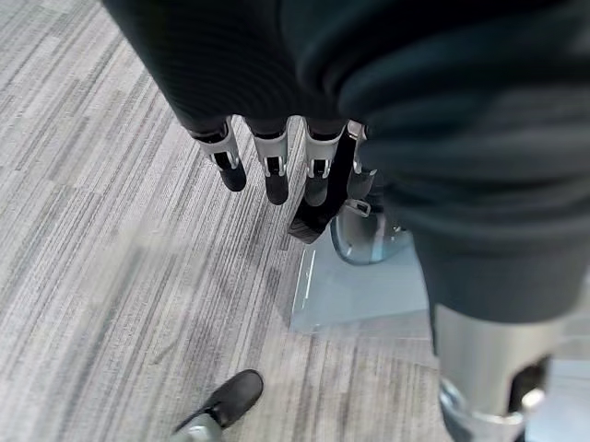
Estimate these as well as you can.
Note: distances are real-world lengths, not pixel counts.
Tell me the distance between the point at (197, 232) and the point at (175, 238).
Around 4.6 centimetres
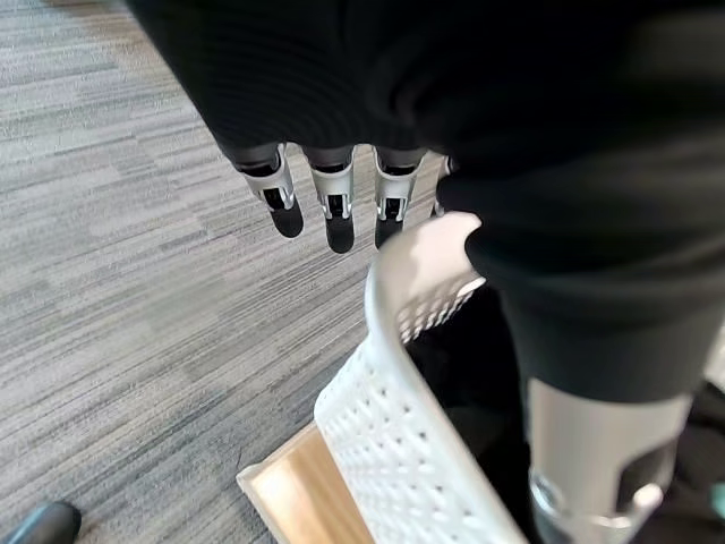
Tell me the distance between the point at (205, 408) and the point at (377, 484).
Around 47.2 centimetres
